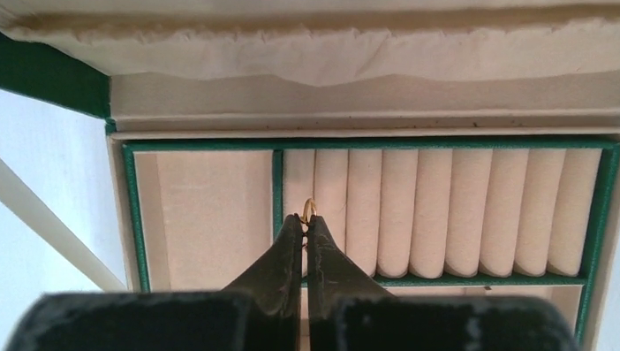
(1) does the point at (617, 102) sit closer to the lens than the point at (77, 349) does
A. Yes B. No
Solution: B
(2) Which is farther from the spot the photo was taken from, the point at (253, 186) or the point at (4, 206)?
A. the point at (253, 186) B. the point at (4, 206)
Solution: B
(3) Let me know how far beyond the point at (97, 334) the point at (515, 29) sits along the viewing direction.
A. 5.1 cm B. 7.6 cm
Solution: B
(4) Camera distance of the point at (119, 203)?
A. 10.3 cm B. 17.0 cm
Solution: B
(5) Let me check the distance from the point at (617, 102) to the point at (119, 203).
A. 37.0 cm B. 22.0 cm
Solution: B
